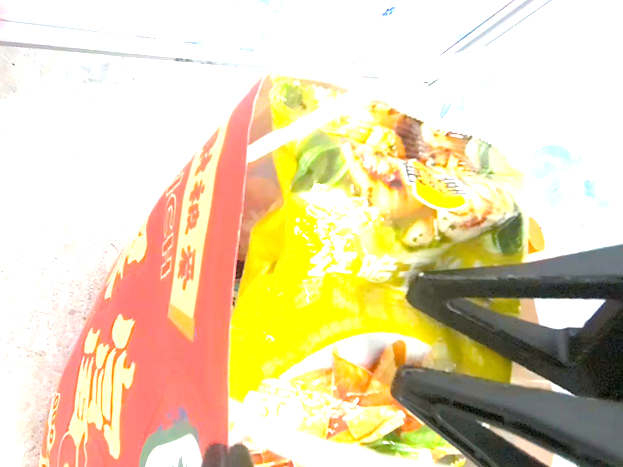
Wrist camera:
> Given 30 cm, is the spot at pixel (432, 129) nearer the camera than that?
yes
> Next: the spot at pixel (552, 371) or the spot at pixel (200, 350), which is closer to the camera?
the spot at pixel (200, 350)
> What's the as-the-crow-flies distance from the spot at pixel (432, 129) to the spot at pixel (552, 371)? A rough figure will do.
10 cm
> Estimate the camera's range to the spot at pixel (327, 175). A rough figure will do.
14 cm
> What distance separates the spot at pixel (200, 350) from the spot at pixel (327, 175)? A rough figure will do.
7 cm
